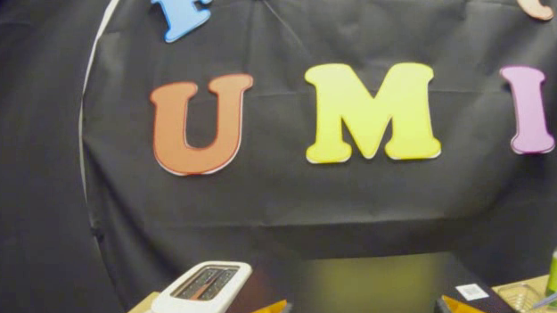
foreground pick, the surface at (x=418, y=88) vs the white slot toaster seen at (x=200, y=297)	The white slot toaster seen at (x=200, y=297)
